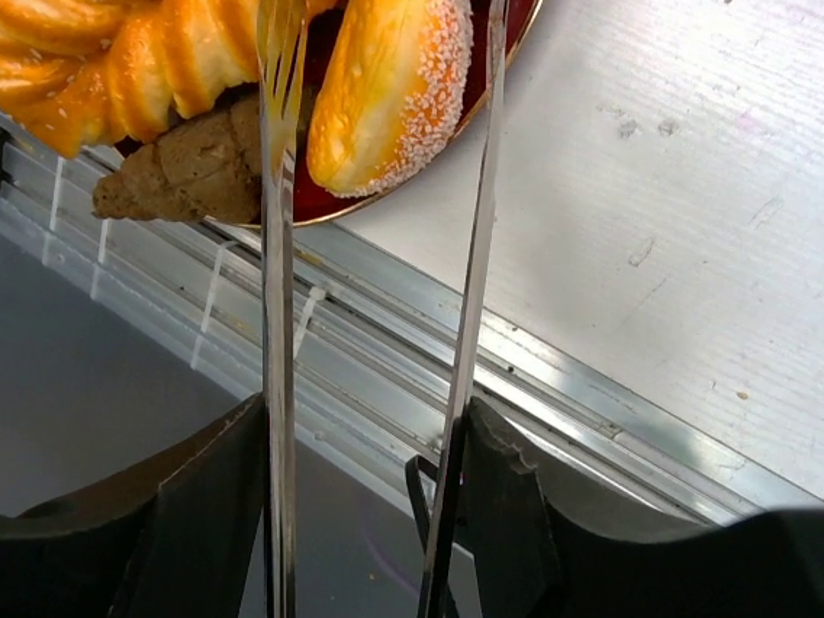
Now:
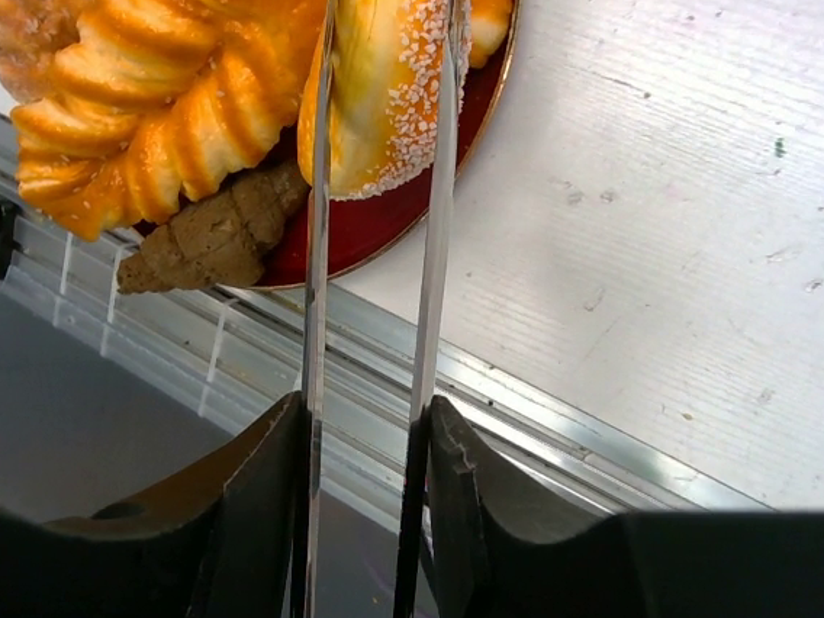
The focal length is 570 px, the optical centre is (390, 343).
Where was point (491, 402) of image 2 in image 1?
[511, 368]
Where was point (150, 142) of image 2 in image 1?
[135, 42]
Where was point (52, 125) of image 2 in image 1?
[19, 10]
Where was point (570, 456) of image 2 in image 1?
[598, 433]
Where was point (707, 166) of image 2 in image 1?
[796, 90]
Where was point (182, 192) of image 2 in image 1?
[172, 106]
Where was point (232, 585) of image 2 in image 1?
on the gripper
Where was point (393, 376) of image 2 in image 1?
[403, 334]
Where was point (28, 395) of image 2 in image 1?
[17, 338]
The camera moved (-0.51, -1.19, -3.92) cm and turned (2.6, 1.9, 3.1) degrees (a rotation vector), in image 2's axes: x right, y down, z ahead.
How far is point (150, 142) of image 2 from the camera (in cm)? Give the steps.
Same point in image 1: (135, 42)
Lens distortion: small
Corrected for the turn = (135, 42) rotated by (-2.6, -1.9, -3.1) degrees = (103, 84)
Parallax in y = 84 - 142 = -58 px
Pixels from centre = 84 - 343 = -259 px
Depth = (focal length * move down - pixels from centre * move ahead) / parallax = (570 * (-1.19) - (-259) * (-3.92)) / (-58) = (-678.3 - 1015.28) / (-58) = -1693.58 / (-58) = 29.2 cm
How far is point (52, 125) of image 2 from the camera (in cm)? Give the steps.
Same point in image 1: (19, 10)
Lens distortion: small
Corrected for the turn = (19, 10) rotated by (-2.6, -1.9, -3.1) degrees = (-16, 58)
Parallax in x = -16 - 52 = -68 px
Pixels from centre = -16 - 390 = -406 px
Depth = (focal length * move right - pixels from centre * move ahead) / parallax = (570 * (-0.51) - (-406) * (-3.92)) / (-68) = (-290.7 - 1591.52) / (-68) = -1882.22 / (-68) = 27.7 cm
